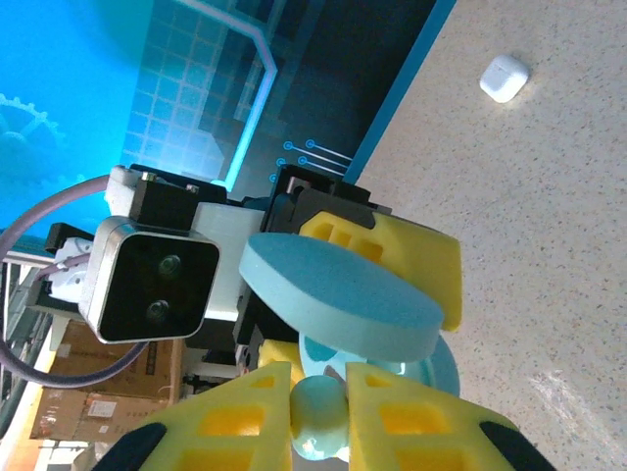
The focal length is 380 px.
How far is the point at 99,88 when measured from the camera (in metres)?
0.613

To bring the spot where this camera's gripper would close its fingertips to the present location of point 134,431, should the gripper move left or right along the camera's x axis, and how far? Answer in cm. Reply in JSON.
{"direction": "left", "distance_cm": 3.0}

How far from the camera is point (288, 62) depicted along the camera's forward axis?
65.1 centimetres

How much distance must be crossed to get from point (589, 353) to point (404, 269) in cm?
29.3

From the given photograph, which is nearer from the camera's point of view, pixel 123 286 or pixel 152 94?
pixel 123 286

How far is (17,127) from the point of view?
617mm

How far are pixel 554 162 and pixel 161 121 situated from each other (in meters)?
0.593

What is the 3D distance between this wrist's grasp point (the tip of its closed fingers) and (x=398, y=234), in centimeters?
4.9

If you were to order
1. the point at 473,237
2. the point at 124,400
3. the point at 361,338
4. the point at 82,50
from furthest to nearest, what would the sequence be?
the point at 124,400
the point at 82,50
the point at 473,237
the point at 361,338

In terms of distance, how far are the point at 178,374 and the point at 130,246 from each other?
209.1 centimetres

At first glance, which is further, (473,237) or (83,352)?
(83,352)

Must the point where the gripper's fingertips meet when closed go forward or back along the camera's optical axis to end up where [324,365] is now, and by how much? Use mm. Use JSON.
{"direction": "forward", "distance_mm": 26}

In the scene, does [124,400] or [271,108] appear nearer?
[271,108]

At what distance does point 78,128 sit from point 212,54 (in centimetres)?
25.7

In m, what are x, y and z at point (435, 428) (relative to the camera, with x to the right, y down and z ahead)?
(0.022, 0.034, 0.070)

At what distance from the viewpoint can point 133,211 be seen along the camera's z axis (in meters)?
0.143

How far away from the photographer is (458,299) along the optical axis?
11.5 centimetres

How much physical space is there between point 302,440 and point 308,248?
4.5 cm

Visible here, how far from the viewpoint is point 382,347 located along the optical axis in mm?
73

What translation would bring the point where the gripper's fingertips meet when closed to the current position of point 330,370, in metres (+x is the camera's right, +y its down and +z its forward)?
(0.003, 0.005, 0.024)

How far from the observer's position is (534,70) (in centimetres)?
42.2

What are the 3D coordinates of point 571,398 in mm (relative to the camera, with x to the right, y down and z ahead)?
(212, 131, 313)

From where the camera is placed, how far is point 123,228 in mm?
132

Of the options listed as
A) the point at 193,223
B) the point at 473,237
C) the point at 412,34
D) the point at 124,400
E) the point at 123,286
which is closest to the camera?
the point at 123,286

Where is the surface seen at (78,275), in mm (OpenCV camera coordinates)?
(-238, 36, 384)

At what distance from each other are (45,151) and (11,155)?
0.175 feet

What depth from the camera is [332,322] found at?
0.074 meters
